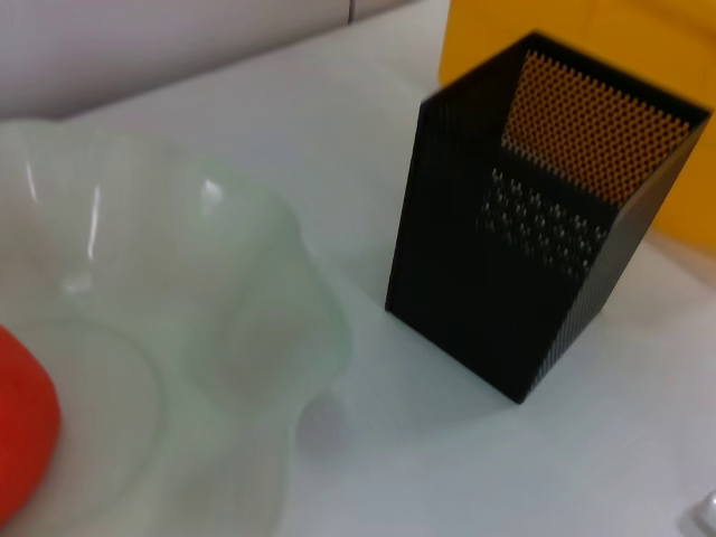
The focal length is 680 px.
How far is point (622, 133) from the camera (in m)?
0.250
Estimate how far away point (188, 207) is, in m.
0.286
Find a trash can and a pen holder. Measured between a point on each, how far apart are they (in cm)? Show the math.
Trash can: at (492, 235), depth ~ 22.7 cm
Pen holder: at (526, 224), depth ~ 21.4 cm
Difference across the image ~ 0.8 cm
Depth difference = 22.7 - 21.4 = 1.3 cm
Total distance = sqrt(difference across the image**2 + depth difference**2) = sqrt(0.8**2 + 1.3**2) = 1.5 cm
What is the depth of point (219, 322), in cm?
28.3
